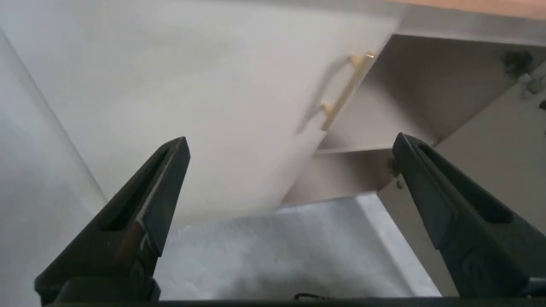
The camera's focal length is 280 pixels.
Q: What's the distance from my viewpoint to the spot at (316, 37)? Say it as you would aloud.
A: three hundred fourteen millimetres
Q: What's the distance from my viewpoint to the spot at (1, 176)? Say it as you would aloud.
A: two hundred ninety-eight millimetres
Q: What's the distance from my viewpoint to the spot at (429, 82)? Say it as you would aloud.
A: seven hundred seven millimetres
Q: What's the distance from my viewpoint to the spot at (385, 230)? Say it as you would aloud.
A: one thousand thirty-three millimetres
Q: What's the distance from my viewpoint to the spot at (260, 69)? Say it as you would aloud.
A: three hundred thirty-nine millimetres
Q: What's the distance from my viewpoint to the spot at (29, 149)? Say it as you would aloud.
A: three hundred forty-five millimetres
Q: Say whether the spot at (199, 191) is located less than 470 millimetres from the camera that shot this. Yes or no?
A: no
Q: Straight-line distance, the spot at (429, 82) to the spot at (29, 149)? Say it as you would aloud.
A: eight hundred seventeen millimetres
